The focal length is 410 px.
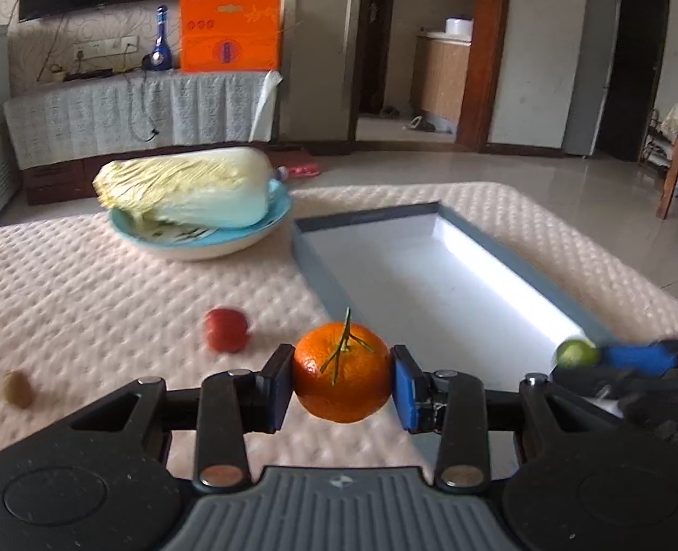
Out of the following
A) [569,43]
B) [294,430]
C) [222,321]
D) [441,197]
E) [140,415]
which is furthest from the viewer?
[569,43]

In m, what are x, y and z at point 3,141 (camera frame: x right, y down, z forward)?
(-1.538, -0.589, 1.309)

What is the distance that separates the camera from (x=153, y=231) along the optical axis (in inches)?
16.31

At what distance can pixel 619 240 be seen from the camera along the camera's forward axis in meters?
1.750

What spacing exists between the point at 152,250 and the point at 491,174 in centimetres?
233.7

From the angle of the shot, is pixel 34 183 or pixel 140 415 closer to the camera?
pixel 140 415

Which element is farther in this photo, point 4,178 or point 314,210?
point 4,178

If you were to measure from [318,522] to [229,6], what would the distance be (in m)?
1.708

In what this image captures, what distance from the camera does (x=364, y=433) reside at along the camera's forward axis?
238mm

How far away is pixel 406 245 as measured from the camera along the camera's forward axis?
42.5cm

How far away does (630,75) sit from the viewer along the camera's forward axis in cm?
288.7

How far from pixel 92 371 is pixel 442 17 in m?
3.882

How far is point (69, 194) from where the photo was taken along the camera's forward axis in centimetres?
149.7

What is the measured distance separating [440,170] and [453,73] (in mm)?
1144

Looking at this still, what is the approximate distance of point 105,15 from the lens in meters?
1.439

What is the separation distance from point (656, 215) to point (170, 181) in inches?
113.97

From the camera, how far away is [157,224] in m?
0.417

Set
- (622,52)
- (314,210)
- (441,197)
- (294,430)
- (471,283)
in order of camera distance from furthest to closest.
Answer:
(622,52), (441,197), (314,210), (471,283), (294,430)

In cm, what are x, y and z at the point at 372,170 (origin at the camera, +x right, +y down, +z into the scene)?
(17.9, -56.5, 214.3)

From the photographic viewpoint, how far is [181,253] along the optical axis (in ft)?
1.190

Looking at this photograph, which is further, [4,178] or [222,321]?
[4,178]

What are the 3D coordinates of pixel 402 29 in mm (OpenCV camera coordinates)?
(557, -2140, 3076)

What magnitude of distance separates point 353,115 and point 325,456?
2185 millimetres
